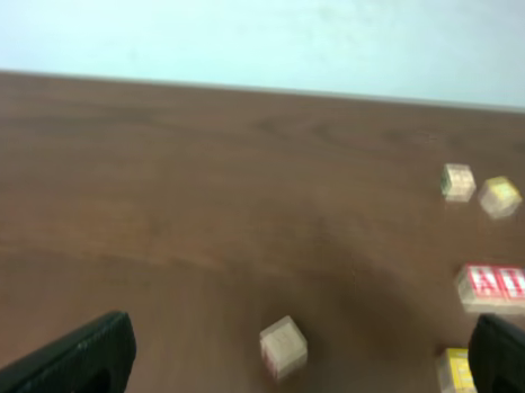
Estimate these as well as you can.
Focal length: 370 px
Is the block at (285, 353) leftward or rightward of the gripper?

Easy: left.

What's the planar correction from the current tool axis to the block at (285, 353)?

Move the gripper 1.1 centimeters to the left and 17.6 centimeters down.

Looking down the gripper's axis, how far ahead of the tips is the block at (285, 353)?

About 15.0 centimeters, forward only.

